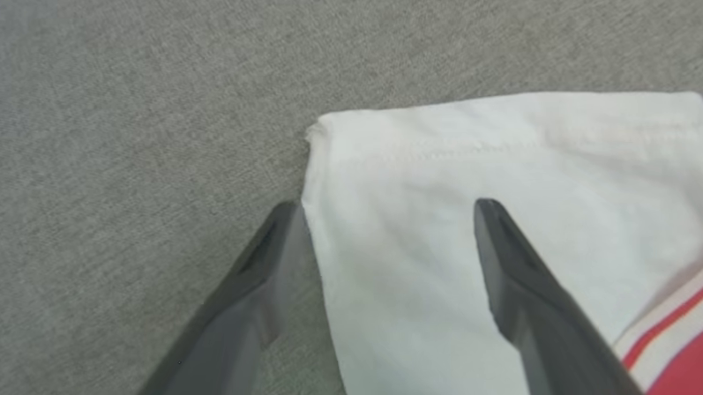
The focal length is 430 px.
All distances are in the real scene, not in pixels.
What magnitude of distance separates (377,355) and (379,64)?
3.11 inches

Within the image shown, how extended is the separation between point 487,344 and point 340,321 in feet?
0.133

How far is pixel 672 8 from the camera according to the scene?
0.119 metres

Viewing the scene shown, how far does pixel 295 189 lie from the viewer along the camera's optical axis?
0.382 ft

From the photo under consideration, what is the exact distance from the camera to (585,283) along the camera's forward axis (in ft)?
0.386

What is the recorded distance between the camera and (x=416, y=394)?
0.380 ft

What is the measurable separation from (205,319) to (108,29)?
9.0 cm

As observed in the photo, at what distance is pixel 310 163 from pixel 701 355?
0.411 feet

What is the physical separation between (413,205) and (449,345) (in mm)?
39

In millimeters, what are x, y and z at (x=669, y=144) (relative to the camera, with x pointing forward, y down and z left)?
(118, -15, -92)

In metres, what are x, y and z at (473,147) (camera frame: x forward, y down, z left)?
(0.116, -0.014, -0.033)

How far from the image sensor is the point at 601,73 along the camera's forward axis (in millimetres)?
118

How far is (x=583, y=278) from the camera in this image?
0.117m

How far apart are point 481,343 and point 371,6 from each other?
0.098 meters

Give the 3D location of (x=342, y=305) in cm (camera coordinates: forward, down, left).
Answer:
(11.6, 2.9, 0.2)

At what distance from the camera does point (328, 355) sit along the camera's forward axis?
0.115m

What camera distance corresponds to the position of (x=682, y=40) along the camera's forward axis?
11.9cm

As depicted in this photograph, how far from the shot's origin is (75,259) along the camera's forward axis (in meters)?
0.115
